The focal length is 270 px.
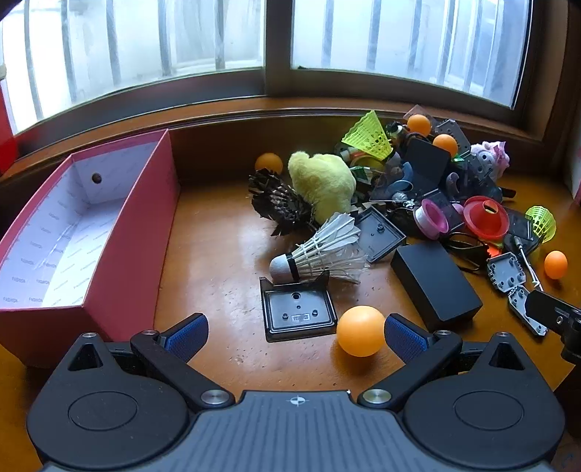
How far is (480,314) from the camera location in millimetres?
223

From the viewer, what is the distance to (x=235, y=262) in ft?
0.896

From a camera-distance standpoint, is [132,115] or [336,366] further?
[132,115]

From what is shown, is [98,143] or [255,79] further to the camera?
[255,79]

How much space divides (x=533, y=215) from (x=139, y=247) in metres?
0.501

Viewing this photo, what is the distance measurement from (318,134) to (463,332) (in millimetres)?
322

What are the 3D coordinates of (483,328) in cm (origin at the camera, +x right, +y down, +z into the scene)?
(19.0, 8.9, 21.0)

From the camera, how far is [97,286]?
0.437 feet

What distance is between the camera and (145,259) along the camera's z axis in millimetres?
218

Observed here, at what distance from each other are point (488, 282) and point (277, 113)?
13.80 inches

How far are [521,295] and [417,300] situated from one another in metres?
0.150

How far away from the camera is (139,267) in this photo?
0.202 metres

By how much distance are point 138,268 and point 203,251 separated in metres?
0.090

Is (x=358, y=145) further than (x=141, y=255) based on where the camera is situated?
Yes

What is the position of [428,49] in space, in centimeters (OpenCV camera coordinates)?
(35.4, -49.6, 53.2)

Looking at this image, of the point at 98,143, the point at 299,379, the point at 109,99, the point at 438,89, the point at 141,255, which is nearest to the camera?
the point at 299,379

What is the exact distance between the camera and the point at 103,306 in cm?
13.7

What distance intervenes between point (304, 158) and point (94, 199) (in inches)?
12.80

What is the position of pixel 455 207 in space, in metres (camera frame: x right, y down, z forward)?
(0.215, -0.039, 0.312)

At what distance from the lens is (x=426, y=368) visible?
0.067 m

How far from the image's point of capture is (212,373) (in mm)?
187

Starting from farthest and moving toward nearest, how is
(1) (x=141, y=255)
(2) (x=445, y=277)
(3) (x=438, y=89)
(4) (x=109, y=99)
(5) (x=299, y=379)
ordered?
(3) (x=438, y=89)
(4) (x=109, y=99)
(2) (x=445, y=277)
(1) (x=141, y=255)
(5) (x=299, y=379)

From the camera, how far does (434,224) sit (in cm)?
25.8
